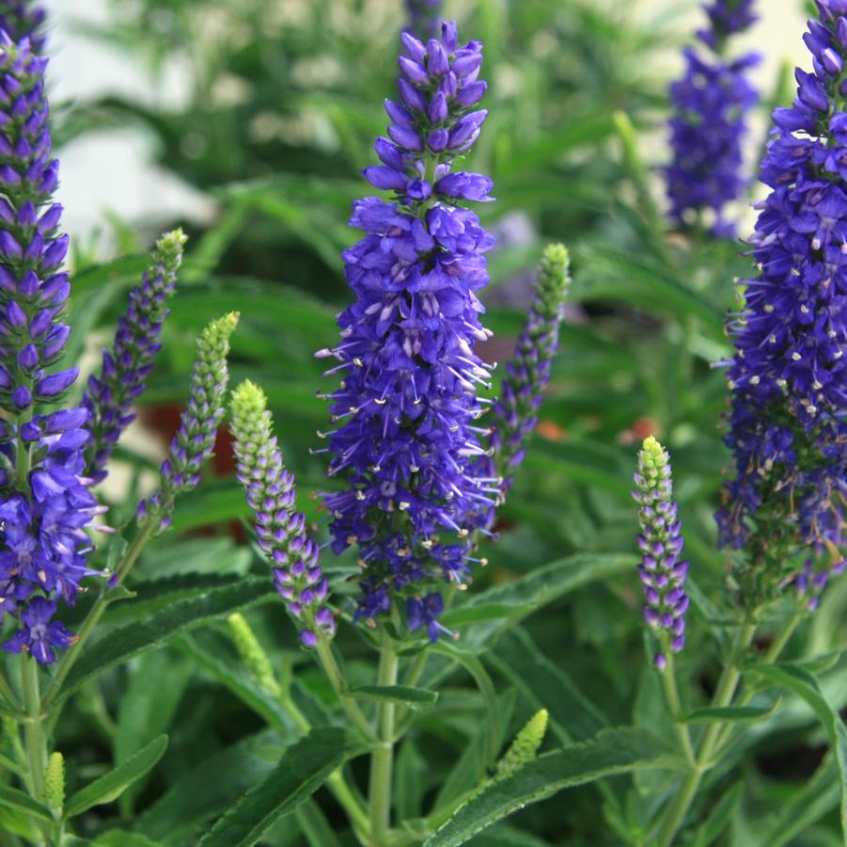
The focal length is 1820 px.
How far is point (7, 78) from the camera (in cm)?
31.5
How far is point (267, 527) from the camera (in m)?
0.343
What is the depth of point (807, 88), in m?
0.346
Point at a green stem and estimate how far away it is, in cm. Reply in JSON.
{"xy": [97, 612], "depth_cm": 36.8}
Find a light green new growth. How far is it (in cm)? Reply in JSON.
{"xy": [252, 654], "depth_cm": 40.4}
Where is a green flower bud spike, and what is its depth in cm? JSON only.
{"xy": [195, 421], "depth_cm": 35.7}
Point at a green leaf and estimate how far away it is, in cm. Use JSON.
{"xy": [164, 628], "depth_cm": 37.6}
